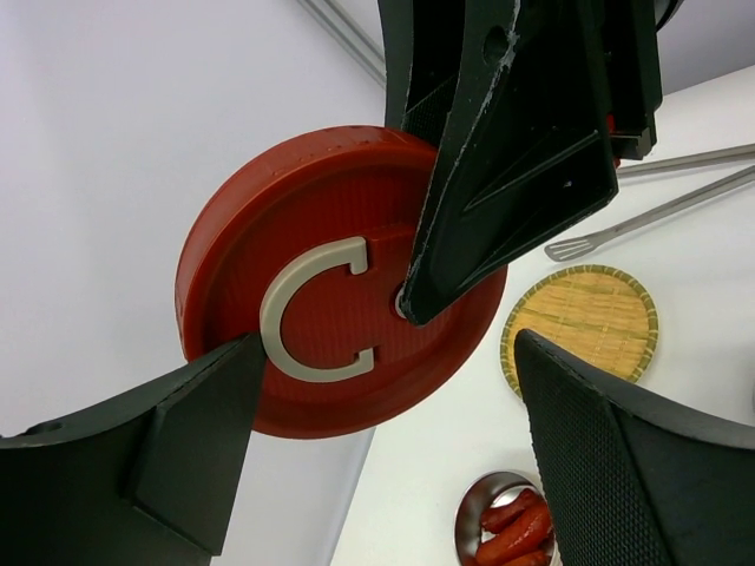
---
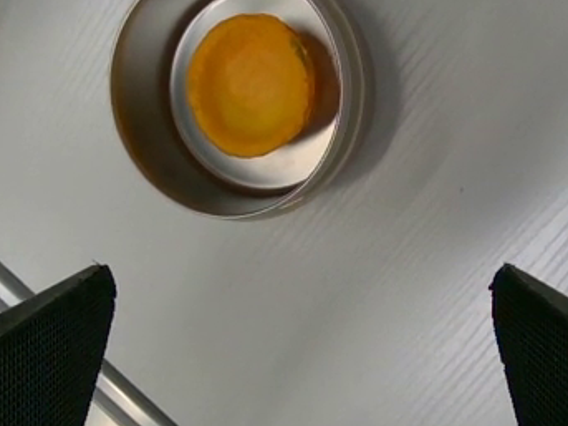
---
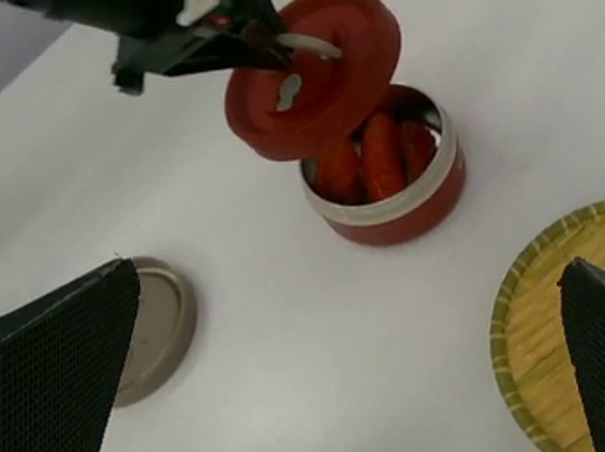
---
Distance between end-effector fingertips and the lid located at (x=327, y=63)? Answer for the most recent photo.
~25.8 centimeters
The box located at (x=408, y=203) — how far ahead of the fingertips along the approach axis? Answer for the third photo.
~20.1 centimeters
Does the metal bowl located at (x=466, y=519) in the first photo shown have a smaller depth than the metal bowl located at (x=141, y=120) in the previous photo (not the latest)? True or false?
False
